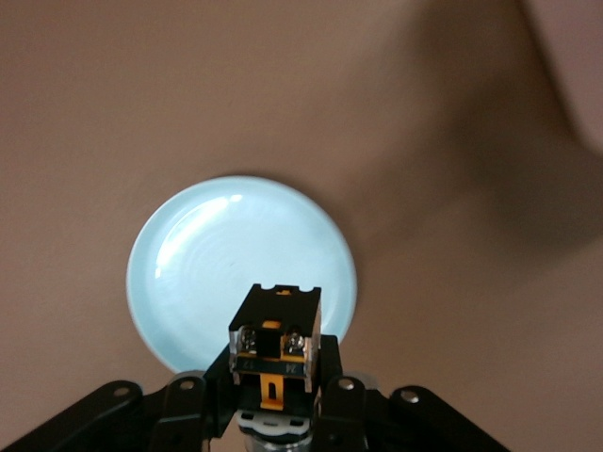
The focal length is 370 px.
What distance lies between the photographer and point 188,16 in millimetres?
274

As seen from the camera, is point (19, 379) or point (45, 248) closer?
point (45, 248)

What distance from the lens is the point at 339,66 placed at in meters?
0.28

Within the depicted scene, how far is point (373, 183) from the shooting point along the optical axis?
30.1 centimetres

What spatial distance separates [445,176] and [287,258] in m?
0.15

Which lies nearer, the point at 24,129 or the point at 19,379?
the point at 24,129

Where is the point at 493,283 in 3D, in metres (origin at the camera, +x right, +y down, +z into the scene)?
(0.166, 0.047, 0.319)

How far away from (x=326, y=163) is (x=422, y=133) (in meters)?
0.08

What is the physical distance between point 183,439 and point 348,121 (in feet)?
0.83

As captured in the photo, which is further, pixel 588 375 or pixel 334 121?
pixel 588 375

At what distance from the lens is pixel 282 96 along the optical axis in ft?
0.94

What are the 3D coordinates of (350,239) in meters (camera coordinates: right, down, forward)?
(0.039, 0.008, 0.310)

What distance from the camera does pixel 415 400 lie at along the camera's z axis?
0.11m

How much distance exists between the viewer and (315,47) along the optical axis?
279 millimetres

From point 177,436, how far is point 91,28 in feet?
1.01

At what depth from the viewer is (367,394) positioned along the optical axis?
0.12m

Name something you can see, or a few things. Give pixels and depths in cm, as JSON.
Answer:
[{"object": "blue plate", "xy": [236, 253], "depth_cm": 30.5}, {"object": "orange switch", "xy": [274, 342], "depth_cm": 12.1}]

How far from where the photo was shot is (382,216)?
306 millimetres
